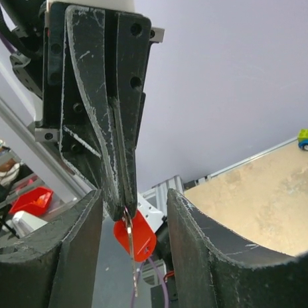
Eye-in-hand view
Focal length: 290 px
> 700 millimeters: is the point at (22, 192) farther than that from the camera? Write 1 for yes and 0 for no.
1
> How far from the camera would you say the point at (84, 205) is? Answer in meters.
about 0.113 meters
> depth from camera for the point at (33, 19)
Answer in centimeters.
about 23.1 centimeters
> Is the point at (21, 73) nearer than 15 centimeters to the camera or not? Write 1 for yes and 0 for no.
0
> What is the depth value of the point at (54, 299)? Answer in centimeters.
about 6.1 centimeters
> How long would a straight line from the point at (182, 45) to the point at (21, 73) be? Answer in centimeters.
about 49.4 centimeters
